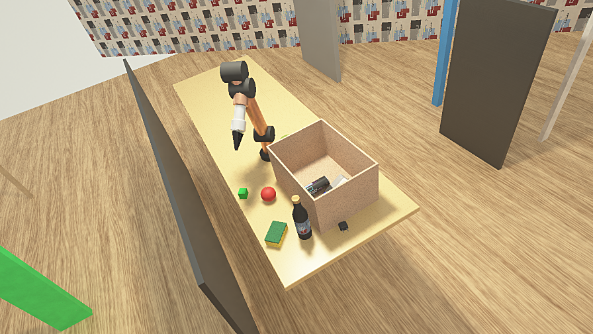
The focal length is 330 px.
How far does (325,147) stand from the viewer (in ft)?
5.485

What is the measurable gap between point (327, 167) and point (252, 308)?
105.2cm

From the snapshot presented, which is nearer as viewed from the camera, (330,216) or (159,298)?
(330,216)

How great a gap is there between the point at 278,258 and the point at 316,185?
368 millimetres

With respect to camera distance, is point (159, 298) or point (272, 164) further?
point (159, 298)

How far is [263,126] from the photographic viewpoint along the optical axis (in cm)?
159.2

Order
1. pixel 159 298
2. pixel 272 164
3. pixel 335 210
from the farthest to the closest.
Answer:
pixel 159 298 > pixel 272 164 > pixel 335 210

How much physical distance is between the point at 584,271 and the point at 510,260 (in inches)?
14.19

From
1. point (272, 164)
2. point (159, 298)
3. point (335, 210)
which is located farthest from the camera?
point (159, 298)

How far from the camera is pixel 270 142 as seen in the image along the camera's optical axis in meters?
1.688

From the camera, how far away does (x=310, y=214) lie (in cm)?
136.6

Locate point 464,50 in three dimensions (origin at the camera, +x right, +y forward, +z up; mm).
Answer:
(1146, 2272, 793)

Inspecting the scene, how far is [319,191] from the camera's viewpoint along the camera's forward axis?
1.531 metres

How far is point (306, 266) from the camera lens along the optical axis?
1277 mm

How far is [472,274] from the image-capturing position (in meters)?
1.970

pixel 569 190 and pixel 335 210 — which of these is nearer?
pixel 335 210

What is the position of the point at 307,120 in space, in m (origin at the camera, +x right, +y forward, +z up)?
(0.064, 1.938, 0.268)

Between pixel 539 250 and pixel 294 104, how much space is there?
172.4 cm

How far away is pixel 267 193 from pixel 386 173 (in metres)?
1.435

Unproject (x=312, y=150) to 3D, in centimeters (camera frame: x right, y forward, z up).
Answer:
(7.7, 164.2, 8.0)

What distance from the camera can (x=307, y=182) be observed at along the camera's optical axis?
5.201 ft

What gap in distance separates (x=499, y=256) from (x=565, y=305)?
37.6 centimetres

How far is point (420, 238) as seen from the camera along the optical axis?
86.35 inches
